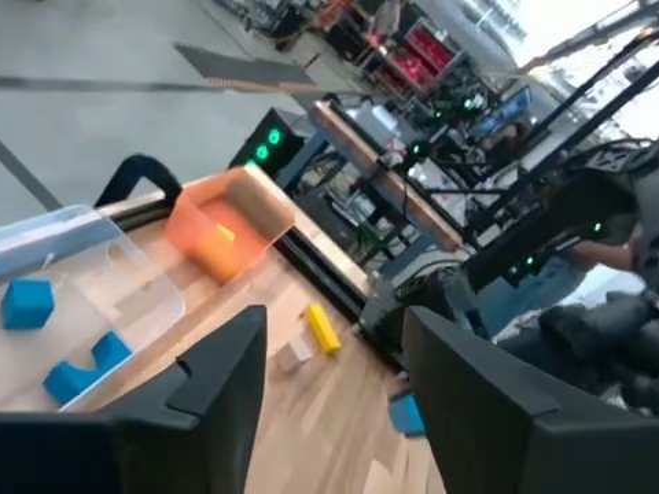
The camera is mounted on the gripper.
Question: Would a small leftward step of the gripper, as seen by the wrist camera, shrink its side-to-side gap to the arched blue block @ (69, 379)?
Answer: Yes

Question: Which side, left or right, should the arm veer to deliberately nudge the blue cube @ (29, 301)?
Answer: Left

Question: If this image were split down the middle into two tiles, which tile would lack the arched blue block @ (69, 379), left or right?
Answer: Right

